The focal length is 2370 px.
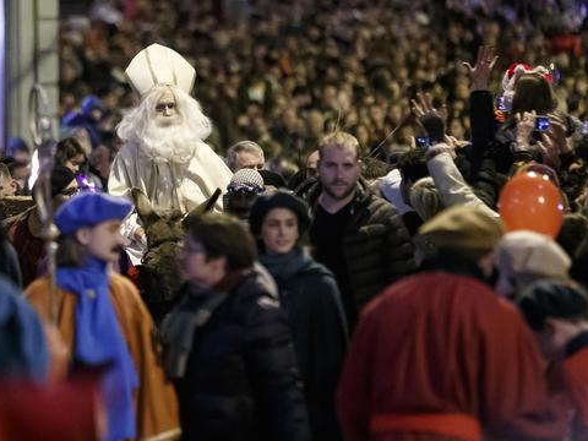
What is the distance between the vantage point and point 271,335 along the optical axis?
972 cm

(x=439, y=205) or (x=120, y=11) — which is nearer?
(x=439, y=205)

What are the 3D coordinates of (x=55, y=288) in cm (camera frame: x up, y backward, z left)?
(-28, -976, 98)

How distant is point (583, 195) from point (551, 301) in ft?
13.0

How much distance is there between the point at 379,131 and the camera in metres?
22.0

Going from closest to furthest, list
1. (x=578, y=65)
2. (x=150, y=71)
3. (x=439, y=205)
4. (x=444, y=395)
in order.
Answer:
(x=444, y=395)
(x=439, y=205)
(x=150, y=71)
(x=578, y=65)

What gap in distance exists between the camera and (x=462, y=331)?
27.8ft

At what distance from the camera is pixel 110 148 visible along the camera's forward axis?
21065 mm

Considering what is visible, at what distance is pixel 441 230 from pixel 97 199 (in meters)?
1.97

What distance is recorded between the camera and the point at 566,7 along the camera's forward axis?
103ft

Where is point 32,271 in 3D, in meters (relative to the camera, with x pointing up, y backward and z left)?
(-0.27, -12.69, 1.40)

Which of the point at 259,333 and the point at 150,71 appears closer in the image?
the point at 259,333

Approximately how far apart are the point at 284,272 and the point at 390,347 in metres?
2.21

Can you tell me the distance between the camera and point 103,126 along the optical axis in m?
24.9

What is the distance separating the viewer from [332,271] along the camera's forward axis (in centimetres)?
1172

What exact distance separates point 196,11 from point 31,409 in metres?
29.4

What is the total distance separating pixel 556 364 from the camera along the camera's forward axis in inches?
353

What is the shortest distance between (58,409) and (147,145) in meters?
7.60

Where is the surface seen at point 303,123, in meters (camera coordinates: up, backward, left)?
(0.95, -23.03, -0.09)

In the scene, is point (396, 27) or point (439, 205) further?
point (396, 27)

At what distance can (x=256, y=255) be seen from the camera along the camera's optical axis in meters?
10.1

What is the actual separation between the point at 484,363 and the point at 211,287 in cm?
174

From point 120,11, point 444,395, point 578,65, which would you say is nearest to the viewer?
point 444,395
